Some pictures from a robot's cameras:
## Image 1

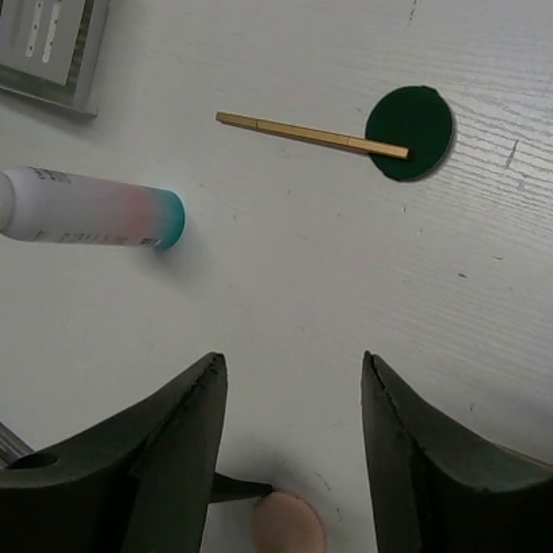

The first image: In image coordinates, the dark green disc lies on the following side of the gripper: right.
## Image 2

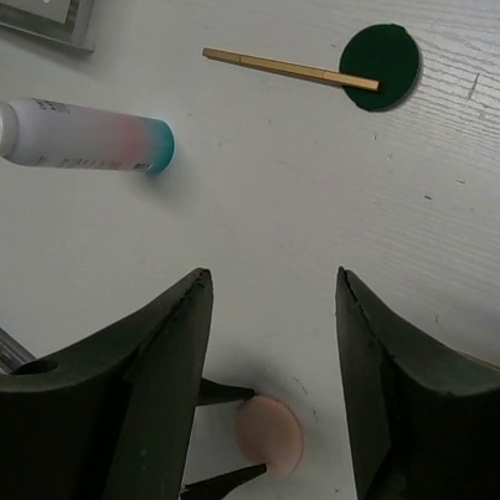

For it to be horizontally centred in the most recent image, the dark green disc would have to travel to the left.
